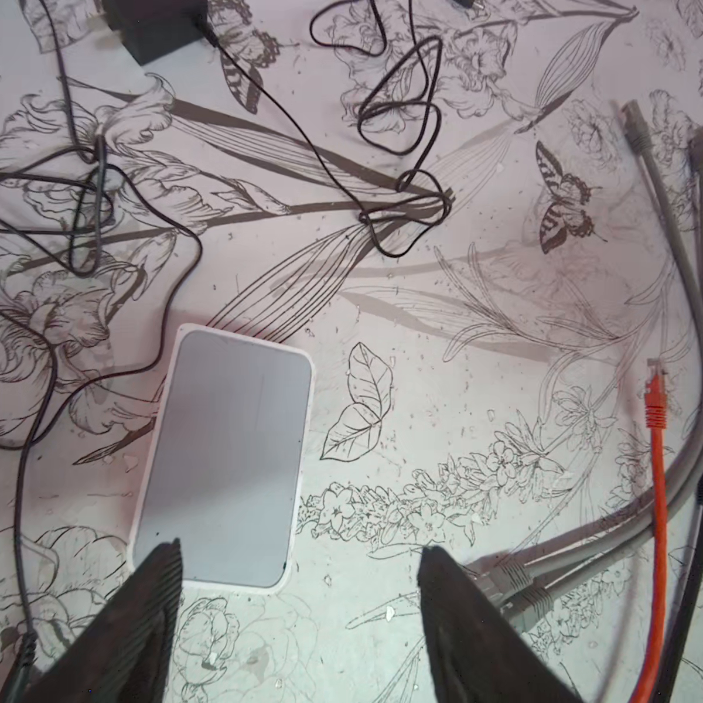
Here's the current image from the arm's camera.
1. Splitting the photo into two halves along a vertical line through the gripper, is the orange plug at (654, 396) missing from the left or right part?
left
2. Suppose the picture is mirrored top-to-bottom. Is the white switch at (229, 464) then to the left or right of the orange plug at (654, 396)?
left
